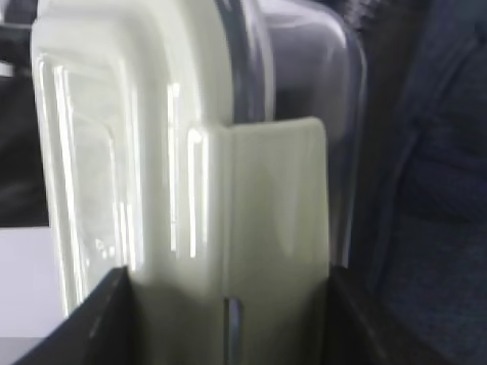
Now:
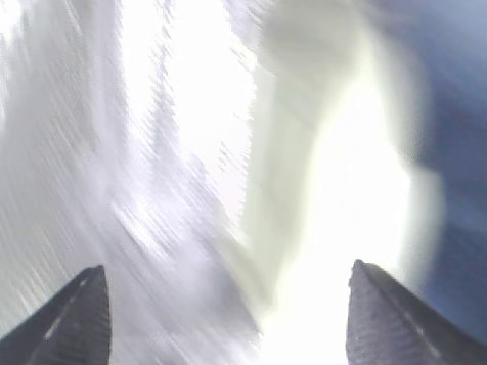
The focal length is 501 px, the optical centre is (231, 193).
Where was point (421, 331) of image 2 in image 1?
on the gripper
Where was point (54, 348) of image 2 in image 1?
on the gripper
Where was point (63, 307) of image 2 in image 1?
on the gripper
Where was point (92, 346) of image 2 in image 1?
on the gripper
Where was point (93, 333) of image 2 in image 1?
on the gripper
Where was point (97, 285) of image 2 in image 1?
on the gripper
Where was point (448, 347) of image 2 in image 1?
on the gripper
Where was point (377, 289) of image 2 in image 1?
on the gripper
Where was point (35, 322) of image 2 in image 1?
on the gripper
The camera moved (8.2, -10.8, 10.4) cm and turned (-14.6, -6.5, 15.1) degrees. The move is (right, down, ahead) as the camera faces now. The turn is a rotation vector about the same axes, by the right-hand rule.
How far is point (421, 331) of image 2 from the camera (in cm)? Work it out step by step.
Match in image 1: it moves with the camera, so can't triangulate
Depth by eye ≈ 8.6 cm
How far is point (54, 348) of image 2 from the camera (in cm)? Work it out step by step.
Match in image 1: it moves with the camera, so can't triangulate
Depth by eye ≈ 8.6 cm
